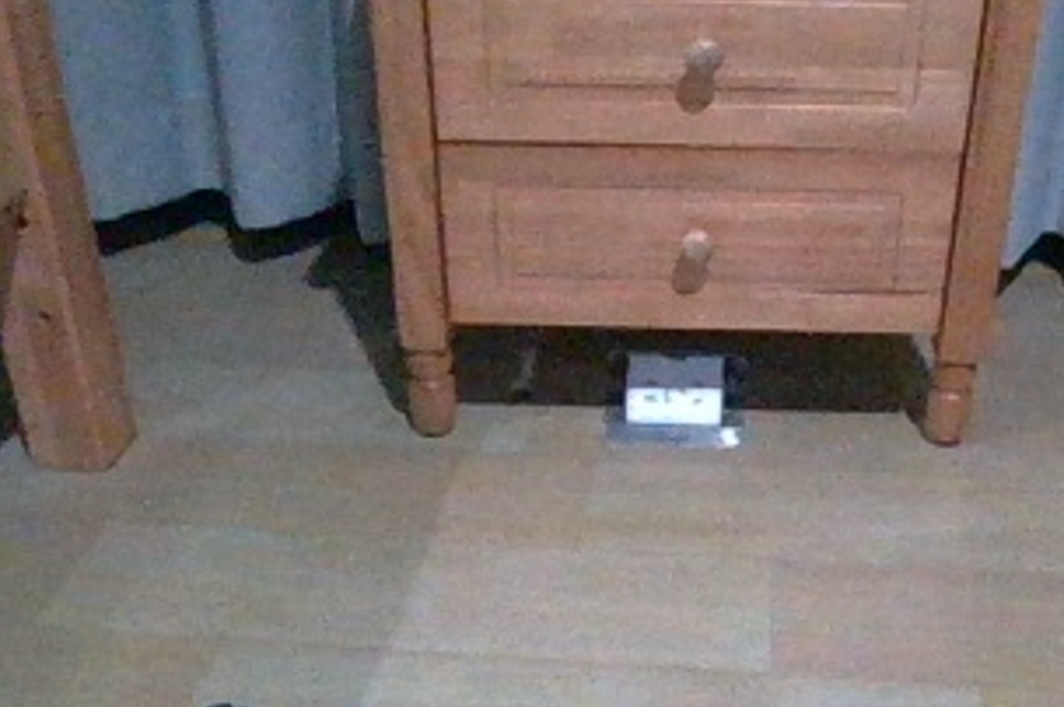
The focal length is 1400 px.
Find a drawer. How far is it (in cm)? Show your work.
Location: (572, 36)
Opposite edges: (433, 31), (979, 45)
Size in the image = sqrt((979 - 433)^2 + (45 - 31)^2) = 546 px
Actual size: about 36.3 cm
Distance from the camera = focal length * actual size / size in the image = 1400 * 36.3 / 546 = 93.1 cm
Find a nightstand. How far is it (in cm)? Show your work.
Location: (705, 1)
Opposite edges: (380, 76), (1028, 89)
Size in the image = sqrt((1028 - 380)^2 + (89 - 76)^2) = 648 px
Actual size: about 43.6 cm
Distance from the camera = focal length * actual size / size in the image = 1400 * 43.6 / 648 = 94.2 cm
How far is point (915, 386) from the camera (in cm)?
123.6
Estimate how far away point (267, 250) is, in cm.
146.4
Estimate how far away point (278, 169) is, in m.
1.286
